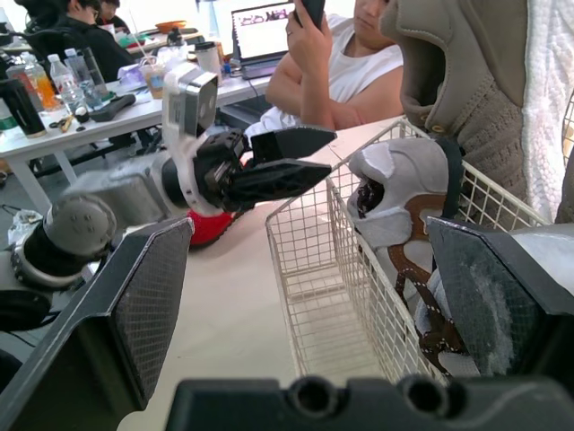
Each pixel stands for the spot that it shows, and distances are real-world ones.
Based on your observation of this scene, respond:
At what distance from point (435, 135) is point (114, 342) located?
0.809 ft

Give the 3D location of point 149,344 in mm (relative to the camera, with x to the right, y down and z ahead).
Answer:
(-28, 26, 71)

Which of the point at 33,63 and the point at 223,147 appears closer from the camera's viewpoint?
the point at 223,147

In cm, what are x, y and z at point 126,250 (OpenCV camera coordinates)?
(-3.4, 0.7, 7.3)

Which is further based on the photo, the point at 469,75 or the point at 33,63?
the point at 33,63

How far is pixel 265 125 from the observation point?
1.193m

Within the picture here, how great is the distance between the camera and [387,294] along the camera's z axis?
224 millimetres

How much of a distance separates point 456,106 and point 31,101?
56.12 inches

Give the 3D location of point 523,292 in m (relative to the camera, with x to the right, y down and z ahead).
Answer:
(0.042, 0.014, 0.062)

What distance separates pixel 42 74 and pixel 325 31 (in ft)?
3.399

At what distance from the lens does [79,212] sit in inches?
11.80

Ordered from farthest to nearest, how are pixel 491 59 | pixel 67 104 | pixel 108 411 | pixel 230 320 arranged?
pixel 67 104, pixel 230 320, pixel 491 59, pixel 108 411

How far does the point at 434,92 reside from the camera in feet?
0.858

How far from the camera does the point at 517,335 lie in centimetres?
6.4

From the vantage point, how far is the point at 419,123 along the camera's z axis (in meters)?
0.271

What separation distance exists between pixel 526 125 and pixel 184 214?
26.8 centimetres

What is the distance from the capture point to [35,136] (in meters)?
1.107

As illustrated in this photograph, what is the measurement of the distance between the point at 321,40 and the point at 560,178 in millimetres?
671

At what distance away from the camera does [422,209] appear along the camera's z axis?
223mm

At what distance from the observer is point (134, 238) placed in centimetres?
7.7

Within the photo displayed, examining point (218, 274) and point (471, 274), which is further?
point (218, 274)

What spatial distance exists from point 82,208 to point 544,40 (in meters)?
0.352

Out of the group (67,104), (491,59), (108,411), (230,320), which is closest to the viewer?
(108,411)
